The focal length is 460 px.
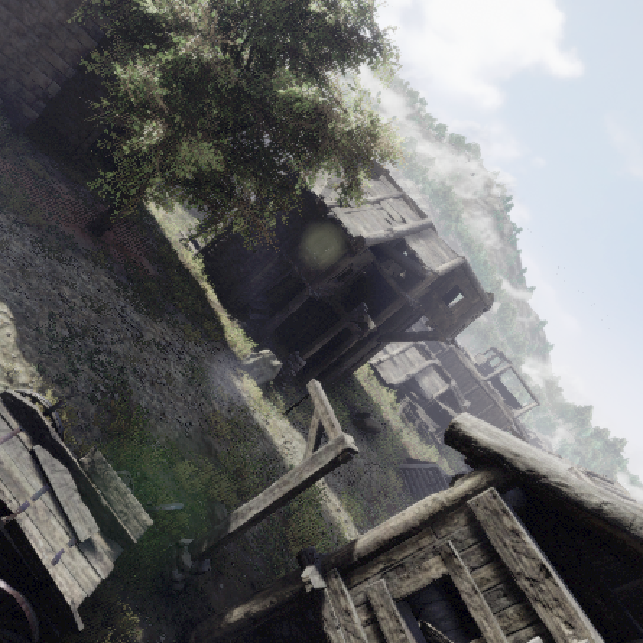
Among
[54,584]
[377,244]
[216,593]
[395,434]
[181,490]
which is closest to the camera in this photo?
[54,584]

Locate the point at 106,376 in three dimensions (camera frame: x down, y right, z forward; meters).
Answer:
(1.27, -5.08, 10.53)

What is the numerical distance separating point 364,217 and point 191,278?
8163 mm

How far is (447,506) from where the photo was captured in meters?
6.68

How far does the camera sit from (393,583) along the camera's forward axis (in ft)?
22.0

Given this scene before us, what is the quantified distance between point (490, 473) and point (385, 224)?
16122 mm

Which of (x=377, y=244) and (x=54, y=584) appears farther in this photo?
(x=377, y=244)

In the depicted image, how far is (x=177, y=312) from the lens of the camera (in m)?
16.3

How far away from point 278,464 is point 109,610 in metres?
8.29

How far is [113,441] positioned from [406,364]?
1268 inches

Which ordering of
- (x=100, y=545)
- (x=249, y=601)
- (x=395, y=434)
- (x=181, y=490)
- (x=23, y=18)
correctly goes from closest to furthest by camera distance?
(x=100, y=545), (x=249, y=601), (x=181, y=490), (x=23, y=18), (x=395, y=434)

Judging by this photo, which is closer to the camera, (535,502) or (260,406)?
(535,502)

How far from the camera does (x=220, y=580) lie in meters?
9.65

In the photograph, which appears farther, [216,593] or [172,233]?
[172,233]

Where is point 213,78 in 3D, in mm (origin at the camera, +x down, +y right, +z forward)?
(-5747, -2577, 10491)

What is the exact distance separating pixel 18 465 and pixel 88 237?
10.3 m

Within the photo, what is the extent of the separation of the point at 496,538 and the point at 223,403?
10076mm

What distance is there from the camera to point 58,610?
17.6 ft

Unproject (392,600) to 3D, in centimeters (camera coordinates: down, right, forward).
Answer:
(383, 94, 666)

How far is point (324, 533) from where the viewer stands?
45.4 ft

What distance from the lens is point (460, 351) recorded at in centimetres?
5201

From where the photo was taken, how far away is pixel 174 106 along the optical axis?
9748 millimetres

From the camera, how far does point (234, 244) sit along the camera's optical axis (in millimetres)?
21294
